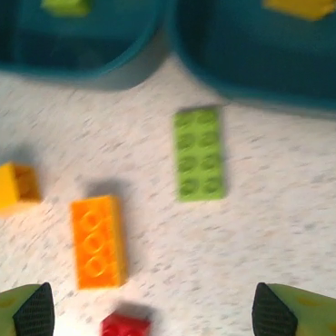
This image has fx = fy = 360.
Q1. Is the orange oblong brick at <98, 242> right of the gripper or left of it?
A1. Left

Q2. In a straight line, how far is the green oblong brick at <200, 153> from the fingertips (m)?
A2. 0.165 m

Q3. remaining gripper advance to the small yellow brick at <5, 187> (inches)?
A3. 6.4 in

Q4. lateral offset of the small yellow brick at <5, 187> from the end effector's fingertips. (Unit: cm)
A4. 10.9 cm left

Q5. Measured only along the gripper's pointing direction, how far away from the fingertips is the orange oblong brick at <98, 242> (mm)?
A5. 135 mm

